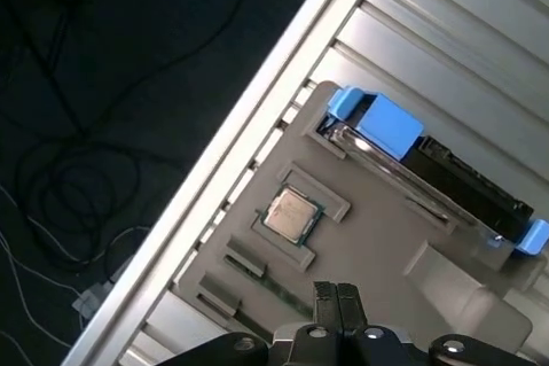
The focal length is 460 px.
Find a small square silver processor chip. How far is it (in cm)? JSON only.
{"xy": [291, 216], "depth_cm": 35.0}
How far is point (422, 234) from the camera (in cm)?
35.8
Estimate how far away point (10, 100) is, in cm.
121.8
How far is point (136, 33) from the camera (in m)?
1.21
